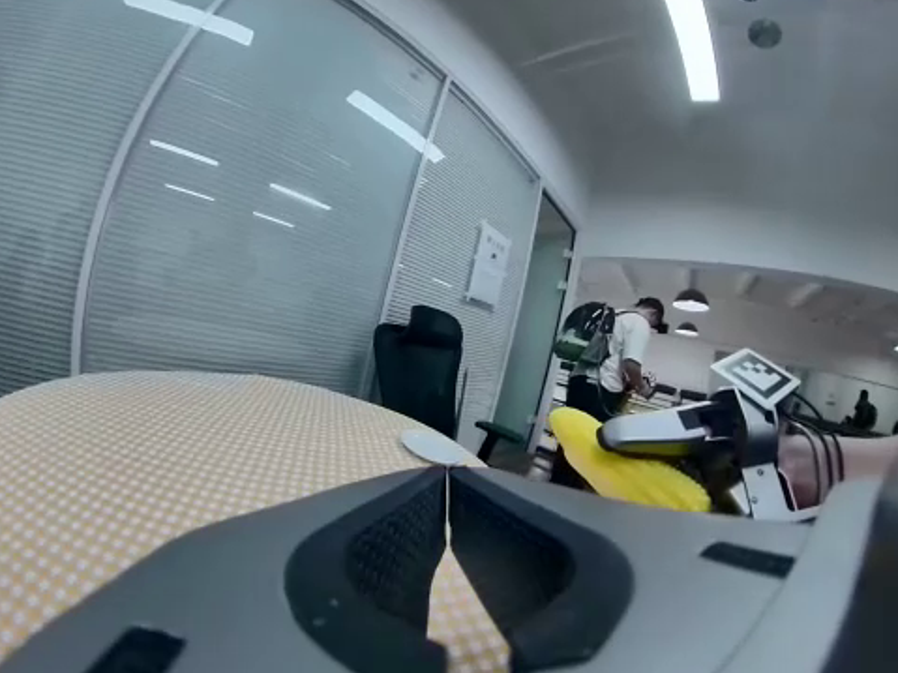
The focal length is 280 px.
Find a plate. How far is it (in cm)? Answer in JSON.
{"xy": [437, 448], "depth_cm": 62.4}
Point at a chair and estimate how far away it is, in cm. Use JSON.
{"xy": [424, 358], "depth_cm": 127.8}
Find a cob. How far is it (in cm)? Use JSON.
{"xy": [632, 462], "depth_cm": 17.0}
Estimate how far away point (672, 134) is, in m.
1.93
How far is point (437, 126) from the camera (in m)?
1.29
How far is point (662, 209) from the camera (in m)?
2.17
